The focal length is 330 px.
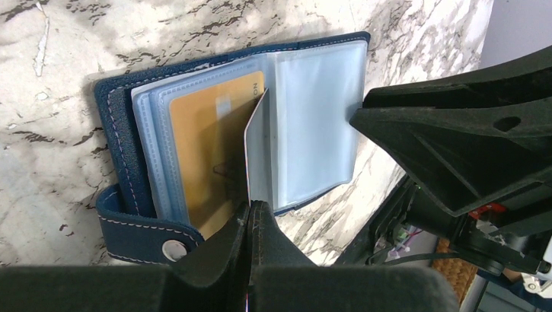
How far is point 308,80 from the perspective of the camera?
17.7 centimetres

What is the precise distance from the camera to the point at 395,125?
0.185 m

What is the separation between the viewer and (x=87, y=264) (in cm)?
12.6

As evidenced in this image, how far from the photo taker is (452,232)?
39.1 centimetres

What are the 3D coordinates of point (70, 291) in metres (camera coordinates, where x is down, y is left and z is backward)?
(0.013, 0.020, -0.031)

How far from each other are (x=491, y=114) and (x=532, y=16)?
483 mm

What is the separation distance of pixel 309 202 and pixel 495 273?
0.273 m

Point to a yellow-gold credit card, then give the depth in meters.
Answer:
(205, 144), 0.138 meters

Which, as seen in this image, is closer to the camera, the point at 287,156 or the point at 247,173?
the point at 247,173

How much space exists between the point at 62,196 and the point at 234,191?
0.074m

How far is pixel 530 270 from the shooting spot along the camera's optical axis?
0.327 meters

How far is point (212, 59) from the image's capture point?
0.137m

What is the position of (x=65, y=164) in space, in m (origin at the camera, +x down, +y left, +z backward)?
(0.003, 0.071, -0.109)

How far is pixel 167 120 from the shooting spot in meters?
0.121

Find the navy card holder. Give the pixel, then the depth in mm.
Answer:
[116, 125], 112 mm

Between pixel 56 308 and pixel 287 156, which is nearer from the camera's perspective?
pixel 56 308

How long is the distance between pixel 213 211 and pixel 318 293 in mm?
127

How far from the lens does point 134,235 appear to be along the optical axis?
0.115 m
